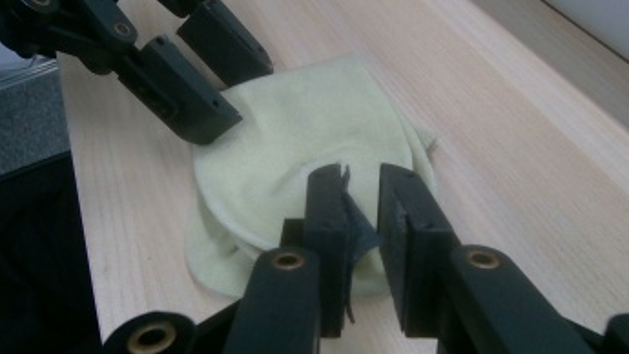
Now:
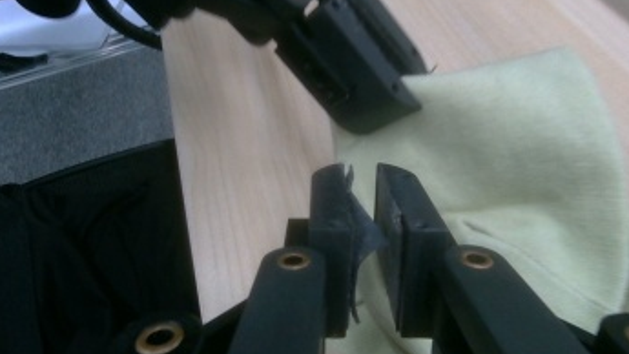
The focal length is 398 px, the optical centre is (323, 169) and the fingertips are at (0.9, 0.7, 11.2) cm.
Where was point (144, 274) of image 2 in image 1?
[64, 260]
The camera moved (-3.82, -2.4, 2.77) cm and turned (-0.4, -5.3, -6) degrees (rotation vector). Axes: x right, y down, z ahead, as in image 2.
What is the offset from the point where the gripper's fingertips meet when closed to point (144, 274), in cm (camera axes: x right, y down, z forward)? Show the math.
In image 1: (64, 260)
Lens distortion: small
Corrected for the turn = (64, 260) rotated by (0.4, 5.3, 6) degrees = (106, 228)
Parallax in y = 228 - 274 = -46 px
Pixels from centre = 228 - 169 = 59 px
Depth = (focal length * move down - pixels from centre * move ahead) / parallax = (398 * (-2.4) - 59 * 2.77) / (-46) = (-955.2 - 163.43) / (-46) = -1118.63 / (-46) = 24.3 cm
Right of the camera = (x - centre x) * depth / focal length = (144 - 323) * 24.3 / 398 = -10.9 cm
Down from the camera = (y - centre y) * depth / focal length = (274 - 169) * 24.3 / 398 = 6.4 cm
From the fingertips = (right, down, depth) - fingertips = (-10.9, 6.4, 24.3) - (0.9, 0.7, 11.2) = (-11.8, 5.7, 13.1) cm
Between the fingers? no
